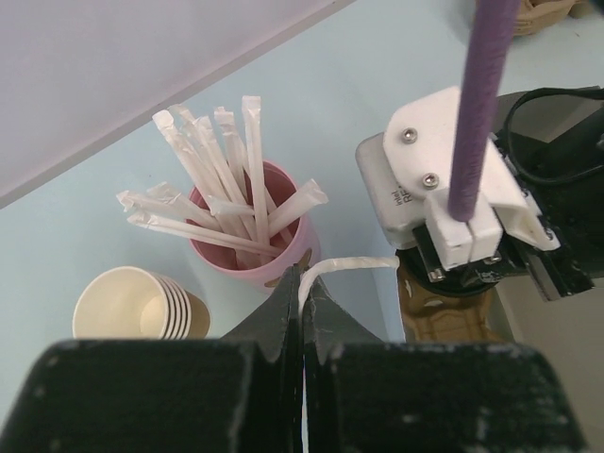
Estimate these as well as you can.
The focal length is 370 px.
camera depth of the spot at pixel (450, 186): 10.0 cm
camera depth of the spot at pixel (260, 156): 30.9 cm
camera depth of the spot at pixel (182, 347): 3.3 cm
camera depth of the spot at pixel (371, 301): 42.9 cm
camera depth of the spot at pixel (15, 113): 46.1 cm
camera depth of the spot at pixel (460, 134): 8.5 cm
